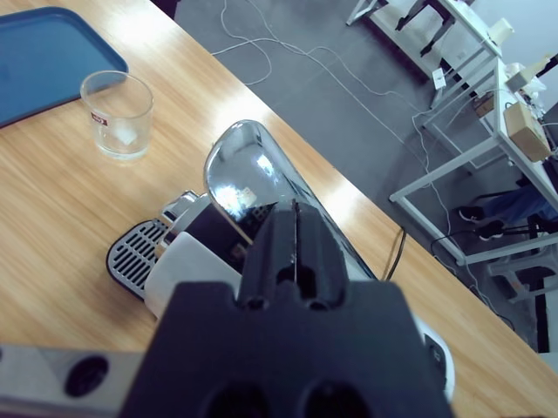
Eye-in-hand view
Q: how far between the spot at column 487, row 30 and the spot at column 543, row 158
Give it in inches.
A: 87.0
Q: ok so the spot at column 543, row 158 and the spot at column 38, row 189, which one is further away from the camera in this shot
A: spot at column 543, row 158
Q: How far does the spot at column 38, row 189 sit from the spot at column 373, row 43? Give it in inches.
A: 133.7
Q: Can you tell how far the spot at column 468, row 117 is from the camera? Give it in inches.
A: 120.5
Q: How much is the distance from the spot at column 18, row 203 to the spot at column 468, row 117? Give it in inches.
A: 154.0
